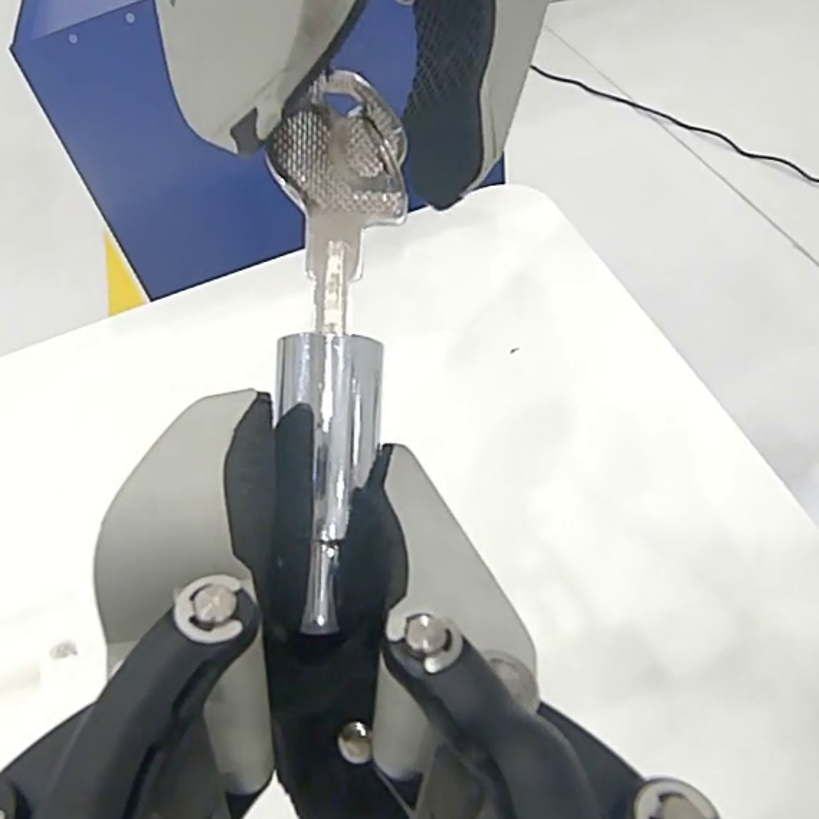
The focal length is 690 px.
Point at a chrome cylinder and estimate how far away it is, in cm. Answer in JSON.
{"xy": [337, 373], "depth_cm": 11.8}
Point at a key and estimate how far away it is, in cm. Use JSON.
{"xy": [337, 163], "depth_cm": 12.9}
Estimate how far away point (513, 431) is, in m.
0.478
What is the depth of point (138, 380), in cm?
59.6
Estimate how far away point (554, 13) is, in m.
2.045
